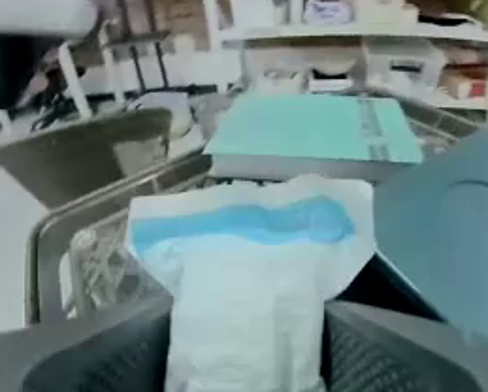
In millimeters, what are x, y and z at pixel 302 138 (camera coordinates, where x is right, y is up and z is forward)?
(73, 71, 345)

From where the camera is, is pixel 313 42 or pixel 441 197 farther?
pixel 313 42

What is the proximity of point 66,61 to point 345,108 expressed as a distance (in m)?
2.17

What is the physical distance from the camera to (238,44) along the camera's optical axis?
202.8 centimetres

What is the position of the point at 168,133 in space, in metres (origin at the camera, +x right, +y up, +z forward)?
(-0.218, 0.179, 0.789)

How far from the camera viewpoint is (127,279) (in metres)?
0.28

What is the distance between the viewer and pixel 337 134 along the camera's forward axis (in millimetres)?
343

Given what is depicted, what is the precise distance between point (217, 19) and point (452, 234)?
5.436 feet

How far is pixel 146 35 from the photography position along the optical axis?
5.799 ft

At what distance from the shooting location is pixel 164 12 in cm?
201.6

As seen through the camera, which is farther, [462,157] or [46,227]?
[46,227]

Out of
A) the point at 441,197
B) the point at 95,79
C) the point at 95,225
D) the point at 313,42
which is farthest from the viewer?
the point at 95,79

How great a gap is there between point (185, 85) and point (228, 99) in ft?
2.89

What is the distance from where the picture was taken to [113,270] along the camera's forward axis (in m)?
0.29

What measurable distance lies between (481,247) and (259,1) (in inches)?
59.09

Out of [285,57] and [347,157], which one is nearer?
[347,157]

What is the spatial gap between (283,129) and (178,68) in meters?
2.29

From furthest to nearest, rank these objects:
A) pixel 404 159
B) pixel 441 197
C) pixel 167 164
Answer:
pixel 167 164, pixel 404 159, pixel 441 197

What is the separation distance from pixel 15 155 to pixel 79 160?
0.15m

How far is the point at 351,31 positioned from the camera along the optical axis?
4.326ft

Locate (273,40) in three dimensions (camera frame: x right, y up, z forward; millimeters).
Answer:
(227, 1183, 1959)

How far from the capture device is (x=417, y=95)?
1383 mm

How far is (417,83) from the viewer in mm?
1343
